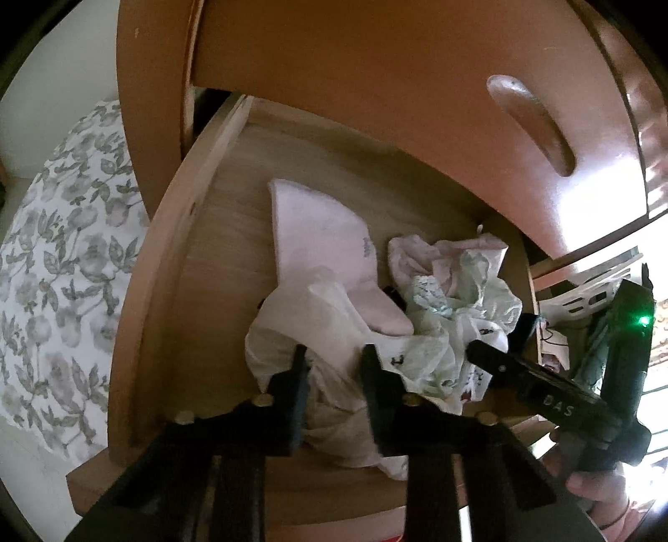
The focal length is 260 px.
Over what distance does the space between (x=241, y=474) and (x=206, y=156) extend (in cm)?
16.1

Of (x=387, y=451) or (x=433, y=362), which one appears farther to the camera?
(x=433, y=362)

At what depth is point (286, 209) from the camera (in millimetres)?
168

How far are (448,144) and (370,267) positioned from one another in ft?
0.338

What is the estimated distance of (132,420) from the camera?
0.076m

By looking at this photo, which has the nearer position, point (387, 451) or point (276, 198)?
point (387, 451)

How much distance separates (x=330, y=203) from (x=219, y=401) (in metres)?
0.160

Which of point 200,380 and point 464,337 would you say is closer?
point 200,380

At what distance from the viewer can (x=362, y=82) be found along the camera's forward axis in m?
0.094

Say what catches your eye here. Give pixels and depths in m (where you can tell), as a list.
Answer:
- wooden drawer (166, 271): 0.116 m
- grey floral cover (54, 271)
- crumpled white cloth (292, 321): 0.117 m
- white slotted basket (585, 296)

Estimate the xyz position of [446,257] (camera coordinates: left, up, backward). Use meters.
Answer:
(-0.108, 0.029, -0.224)

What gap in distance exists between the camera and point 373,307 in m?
0.161

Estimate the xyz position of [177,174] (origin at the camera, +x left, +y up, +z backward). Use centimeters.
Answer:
(8.5, 6.2, -11.0)

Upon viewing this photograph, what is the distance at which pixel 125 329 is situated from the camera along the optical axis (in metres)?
0.081

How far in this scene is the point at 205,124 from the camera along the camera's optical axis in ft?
0.441

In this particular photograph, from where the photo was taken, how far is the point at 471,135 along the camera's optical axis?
0.111m

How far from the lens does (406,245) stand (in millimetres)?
229

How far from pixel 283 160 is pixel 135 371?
0.210m
